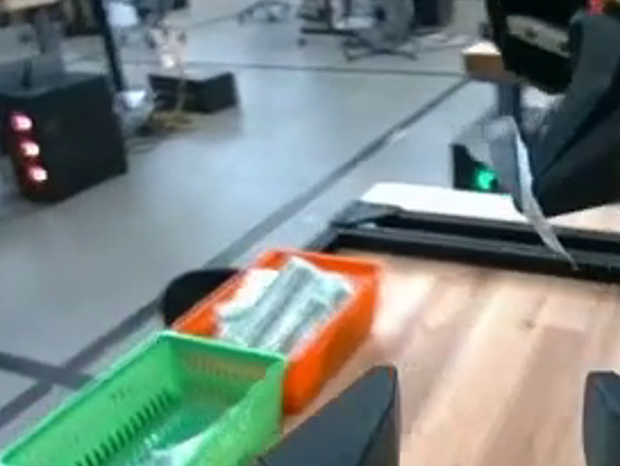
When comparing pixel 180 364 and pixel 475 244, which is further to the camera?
pixel 475 244

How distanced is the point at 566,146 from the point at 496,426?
0.30 meters

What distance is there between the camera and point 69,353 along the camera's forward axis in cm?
233.3

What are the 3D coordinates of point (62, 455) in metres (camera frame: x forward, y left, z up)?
(0.479, 0.151, -0.139)

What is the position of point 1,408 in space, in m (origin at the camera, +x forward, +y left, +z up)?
(2.111, 0.818, -0.477)

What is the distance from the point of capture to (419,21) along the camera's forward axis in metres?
5.62

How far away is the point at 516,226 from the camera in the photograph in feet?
2.43

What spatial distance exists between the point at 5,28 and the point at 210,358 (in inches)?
148.76

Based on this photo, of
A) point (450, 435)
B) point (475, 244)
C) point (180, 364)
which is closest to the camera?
point (450, 435)

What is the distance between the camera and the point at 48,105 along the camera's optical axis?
11.404 ft

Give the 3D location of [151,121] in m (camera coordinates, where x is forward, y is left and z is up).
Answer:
(4.426, 0.869, 0.620)

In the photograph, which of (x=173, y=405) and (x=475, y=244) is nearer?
(x=173, y=405)

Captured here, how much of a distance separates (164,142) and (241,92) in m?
0.96

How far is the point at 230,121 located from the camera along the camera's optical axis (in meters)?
4.47

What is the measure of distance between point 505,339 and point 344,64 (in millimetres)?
4906

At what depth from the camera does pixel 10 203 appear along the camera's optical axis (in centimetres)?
363.4

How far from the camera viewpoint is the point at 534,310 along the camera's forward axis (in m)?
0.62

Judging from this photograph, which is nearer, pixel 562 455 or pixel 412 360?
pixel 562 455

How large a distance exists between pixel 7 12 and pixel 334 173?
159.6 cm

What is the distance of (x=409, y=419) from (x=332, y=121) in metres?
3.83

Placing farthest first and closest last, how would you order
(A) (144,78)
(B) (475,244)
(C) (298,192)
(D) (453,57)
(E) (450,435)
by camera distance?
(D) (453,57) > (A) (144,78) > (C) (298,192) > (B) (475,244) > (E) (450,435)

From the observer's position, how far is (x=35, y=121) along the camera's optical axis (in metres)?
3.44

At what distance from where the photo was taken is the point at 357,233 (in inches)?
30.27
